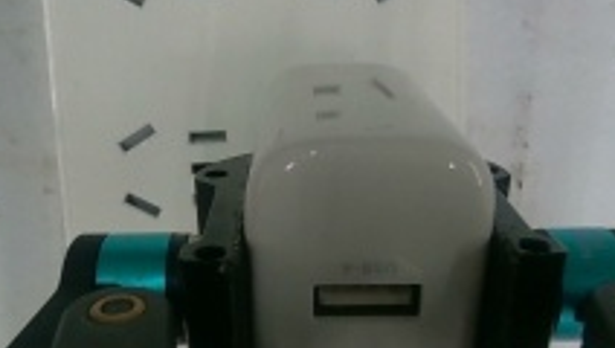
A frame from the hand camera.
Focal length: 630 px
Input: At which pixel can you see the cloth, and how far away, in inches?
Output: I don't see any cloth in this image.
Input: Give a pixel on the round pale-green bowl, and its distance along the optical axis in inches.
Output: This image doesn't seem to have a round pale-green bowl in it.
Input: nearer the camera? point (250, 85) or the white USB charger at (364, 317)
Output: The white USB charger at (364, 317)
